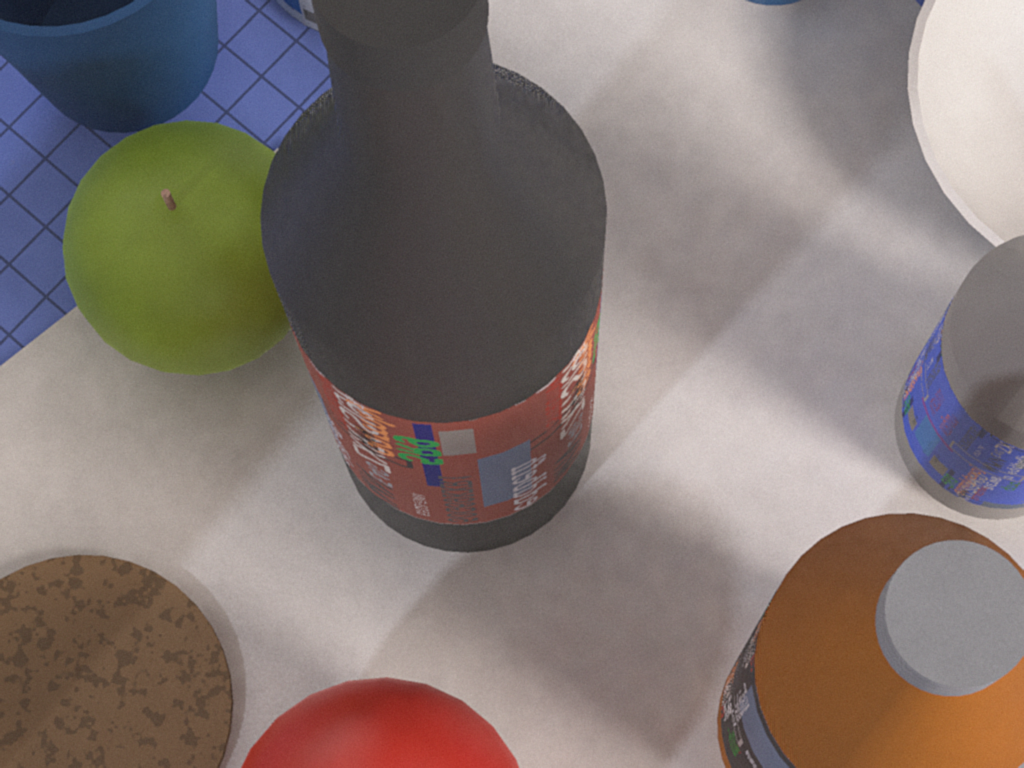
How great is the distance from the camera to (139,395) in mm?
639

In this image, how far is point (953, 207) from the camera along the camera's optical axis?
25.64 inches

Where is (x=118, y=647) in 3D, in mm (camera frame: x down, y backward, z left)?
(78, -613, 116)

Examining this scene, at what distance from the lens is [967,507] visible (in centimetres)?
61.6

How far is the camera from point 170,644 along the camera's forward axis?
61.3cm

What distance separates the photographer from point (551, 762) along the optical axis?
606 mm

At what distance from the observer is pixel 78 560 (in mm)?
621

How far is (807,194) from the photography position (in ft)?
2.143

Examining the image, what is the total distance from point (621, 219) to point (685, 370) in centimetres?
5.3

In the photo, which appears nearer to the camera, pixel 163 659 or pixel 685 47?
pixel 163 659

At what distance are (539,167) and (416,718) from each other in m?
0.182

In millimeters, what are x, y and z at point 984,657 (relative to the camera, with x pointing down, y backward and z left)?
(55, -417, -95)

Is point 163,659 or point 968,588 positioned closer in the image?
point 968,588

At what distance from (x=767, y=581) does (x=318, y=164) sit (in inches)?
10.00

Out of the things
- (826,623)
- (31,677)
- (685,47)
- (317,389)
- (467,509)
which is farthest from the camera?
(685,47)

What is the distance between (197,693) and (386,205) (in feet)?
0.816

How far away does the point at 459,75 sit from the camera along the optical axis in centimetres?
36.2

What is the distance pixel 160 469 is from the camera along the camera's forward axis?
63.2 cm

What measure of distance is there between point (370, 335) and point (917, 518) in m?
0.137

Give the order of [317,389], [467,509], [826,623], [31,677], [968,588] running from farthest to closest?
[31,677] → [467,509] → [317,389] → [826,623] → [968,588]

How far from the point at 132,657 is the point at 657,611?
156 millimetres

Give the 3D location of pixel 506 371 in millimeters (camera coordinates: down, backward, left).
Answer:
(-3, -452, 1)

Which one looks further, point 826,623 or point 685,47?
point 685,47
